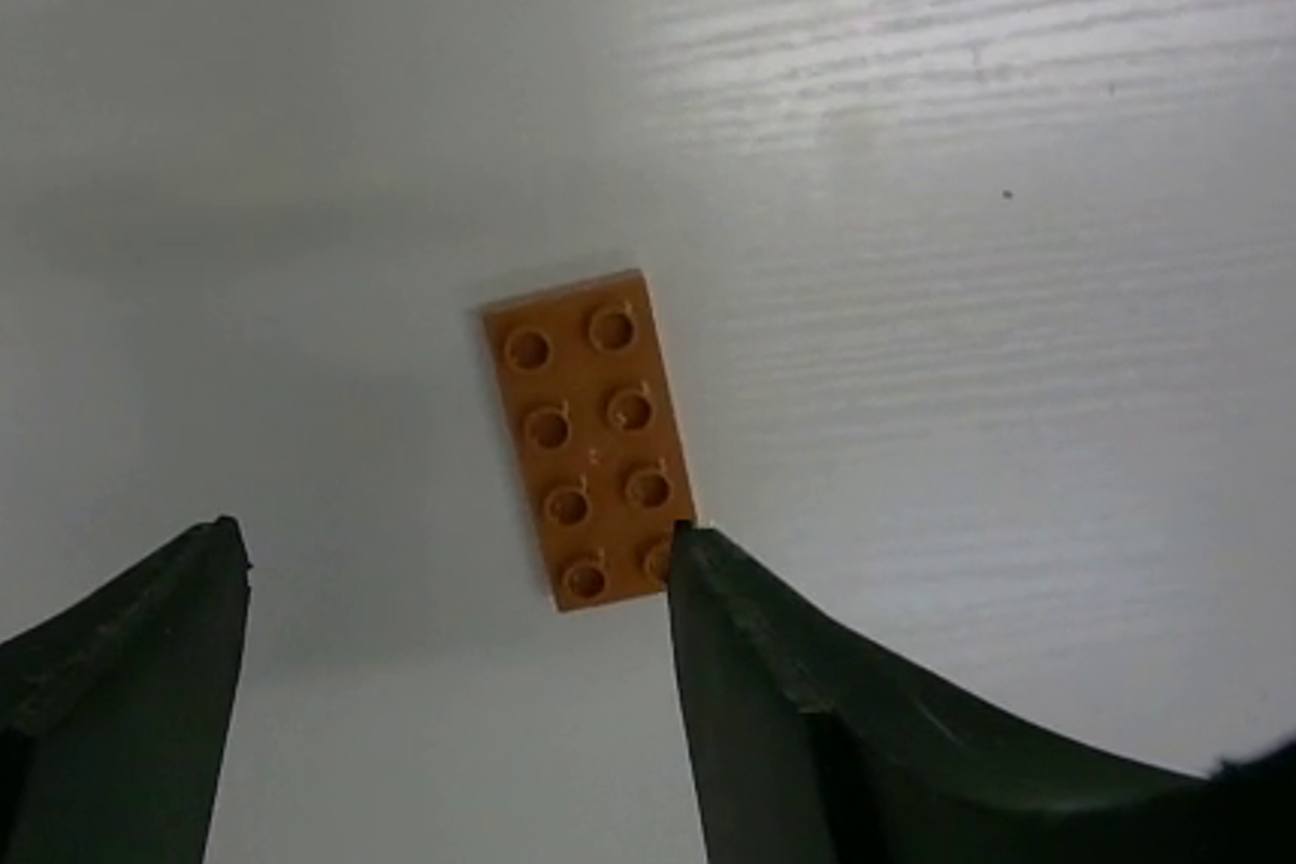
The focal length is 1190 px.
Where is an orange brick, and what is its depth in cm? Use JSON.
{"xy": [593, 439], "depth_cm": 23.2}
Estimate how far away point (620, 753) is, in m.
0.26
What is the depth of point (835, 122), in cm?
21.8
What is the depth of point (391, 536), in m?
0.24
